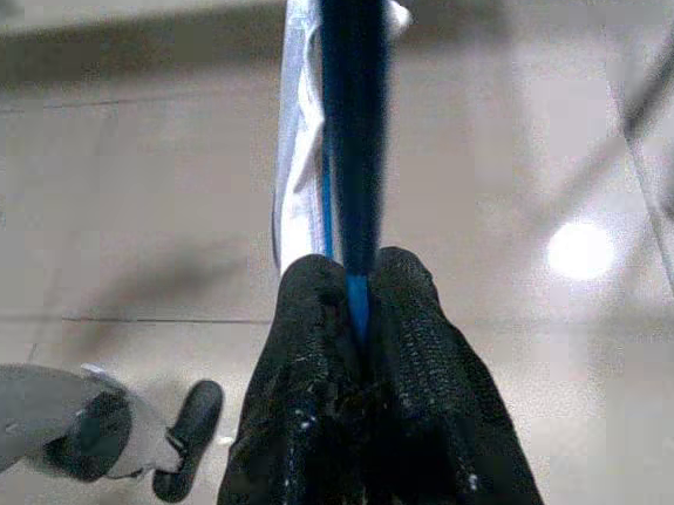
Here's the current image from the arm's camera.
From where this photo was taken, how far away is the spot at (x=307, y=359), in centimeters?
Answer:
6.5cm.
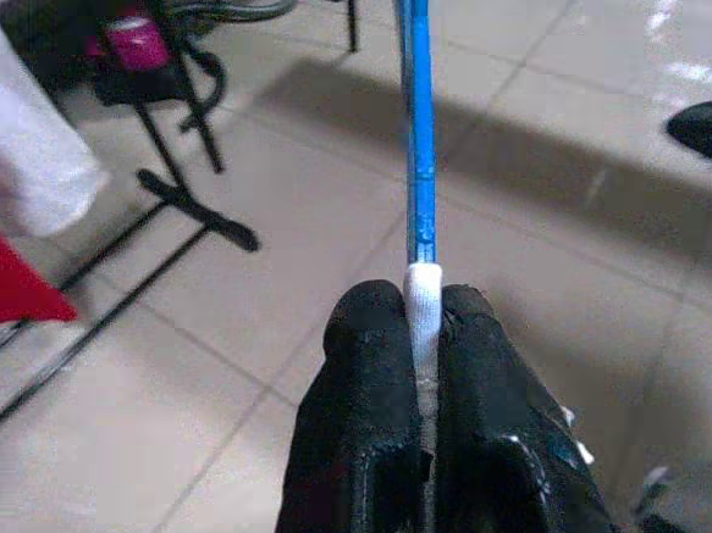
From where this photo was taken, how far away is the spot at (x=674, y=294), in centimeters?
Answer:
86.0cm.
